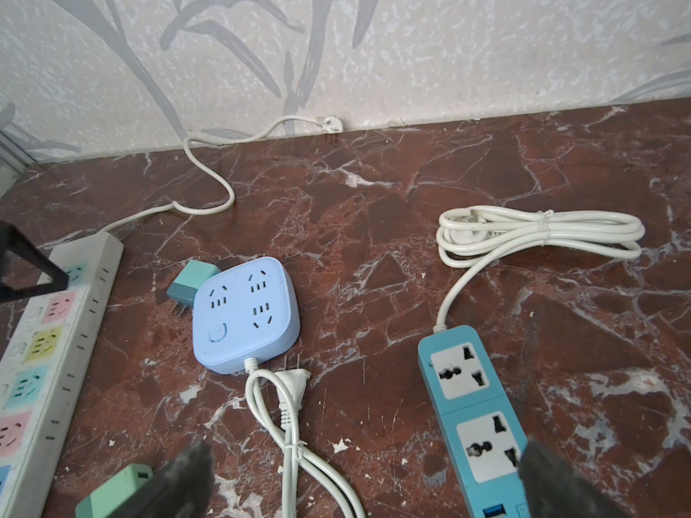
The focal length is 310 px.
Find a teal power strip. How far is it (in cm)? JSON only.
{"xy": [462, 377], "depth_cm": 23.1}
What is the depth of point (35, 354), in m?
0.319
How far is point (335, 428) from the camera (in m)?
0.259
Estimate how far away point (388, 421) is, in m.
0.253
